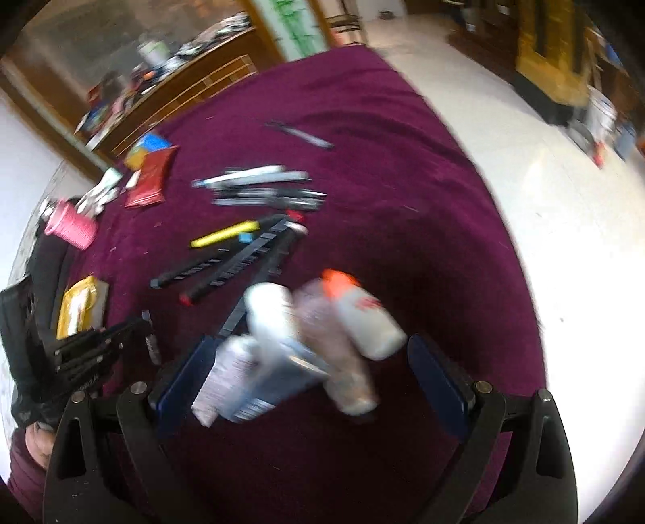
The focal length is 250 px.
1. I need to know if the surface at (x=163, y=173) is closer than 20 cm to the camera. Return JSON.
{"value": false}
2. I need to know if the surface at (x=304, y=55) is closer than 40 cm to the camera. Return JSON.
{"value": false}
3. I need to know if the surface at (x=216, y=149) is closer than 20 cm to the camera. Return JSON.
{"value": false}
